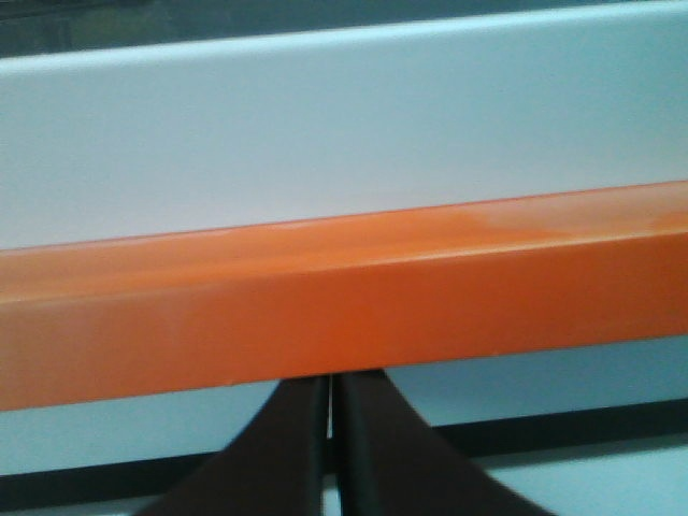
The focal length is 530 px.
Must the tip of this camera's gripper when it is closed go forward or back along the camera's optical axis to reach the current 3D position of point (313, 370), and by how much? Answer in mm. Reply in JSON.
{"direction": "back", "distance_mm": 25}

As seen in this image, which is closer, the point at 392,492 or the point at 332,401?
the point at 392,492

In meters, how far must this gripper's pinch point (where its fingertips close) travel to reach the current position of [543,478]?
0.074

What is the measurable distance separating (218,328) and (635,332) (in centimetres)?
7.7

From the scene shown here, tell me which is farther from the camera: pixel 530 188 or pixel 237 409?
pixel 237 409

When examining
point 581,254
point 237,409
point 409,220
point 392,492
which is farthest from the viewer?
point 237,409

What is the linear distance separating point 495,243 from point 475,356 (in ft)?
0.071

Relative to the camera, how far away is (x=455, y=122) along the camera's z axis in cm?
11.6

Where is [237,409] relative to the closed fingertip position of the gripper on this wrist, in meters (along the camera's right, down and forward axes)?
(-0.030, 0.024, 0.046)

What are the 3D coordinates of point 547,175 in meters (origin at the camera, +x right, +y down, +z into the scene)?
(0.049, -0.013, 0.121)

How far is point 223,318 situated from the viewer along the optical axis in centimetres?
9.5

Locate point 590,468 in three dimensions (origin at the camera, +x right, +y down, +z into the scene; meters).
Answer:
(0.072, 0.065, 0.148)

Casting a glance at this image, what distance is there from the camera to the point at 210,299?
0.094 metres

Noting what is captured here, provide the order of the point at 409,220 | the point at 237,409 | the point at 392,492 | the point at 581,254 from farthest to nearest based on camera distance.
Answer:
the point at 237,409
the point at 409,220
the point at 581,254
the point at 392,492

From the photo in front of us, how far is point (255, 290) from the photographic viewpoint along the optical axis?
9.4 centimetres

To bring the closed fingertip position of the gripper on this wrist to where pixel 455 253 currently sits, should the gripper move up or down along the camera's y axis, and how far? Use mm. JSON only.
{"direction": "up", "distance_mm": 27}

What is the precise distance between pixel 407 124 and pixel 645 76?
0.169ft

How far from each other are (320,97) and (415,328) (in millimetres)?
51

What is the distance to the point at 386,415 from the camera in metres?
0.082

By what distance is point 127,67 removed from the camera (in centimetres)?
10.4

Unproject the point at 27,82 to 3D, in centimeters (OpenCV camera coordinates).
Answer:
(-5.9, -3.0, 10.5)

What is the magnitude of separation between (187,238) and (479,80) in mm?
72

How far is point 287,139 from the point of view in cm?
11.3

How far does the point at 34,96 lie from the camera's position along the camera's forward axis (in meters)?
0.107

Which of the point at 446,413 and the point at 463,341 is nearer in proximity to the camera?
the point at 463,341

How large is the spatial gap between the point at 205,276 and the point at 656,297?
82mm

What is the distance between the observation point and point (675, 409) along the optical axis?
0.542ft
